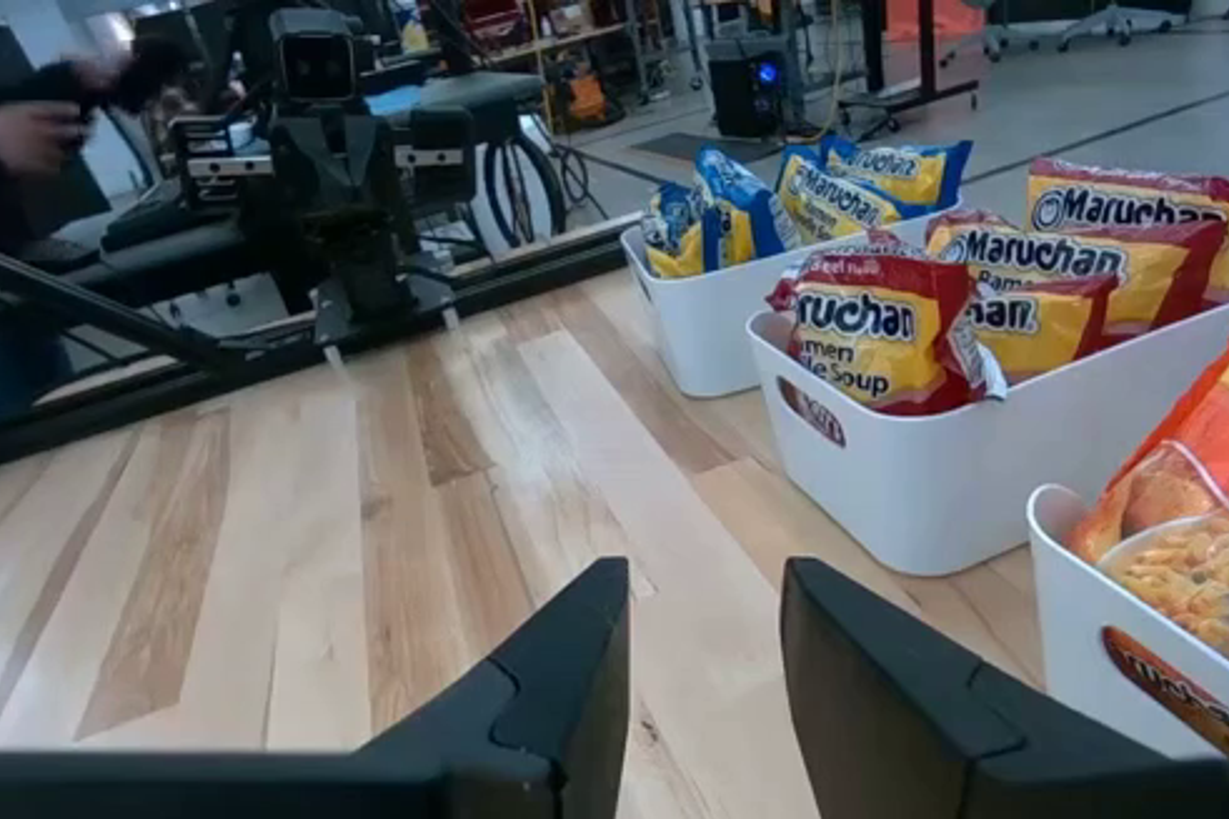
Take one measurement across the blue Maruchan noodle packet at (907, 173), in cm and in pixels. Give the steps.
True size ≈ 8.7 cm
Edge pixels: (828, 170), (958, 175)
Apparent size = √((958 − 828)² + (175 − 170)²) = 130 px
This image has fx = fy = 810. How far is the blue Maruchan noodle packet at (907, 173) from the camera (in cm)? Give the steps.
Depth = focal length × true size ÷ apparent size = 810 × 8.7 ÷ 130 = 54.2 cm
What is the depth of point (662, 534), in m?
0.393
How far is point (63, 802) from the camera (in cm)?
3.4
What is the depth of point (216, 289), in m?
1.114
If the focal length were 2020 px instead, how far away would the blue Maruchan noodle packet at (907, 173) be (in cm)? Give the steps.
Depth = focal length × true size ÷ apparent size = 2020 × 8.7 ÷ 130 = 135.2 cm
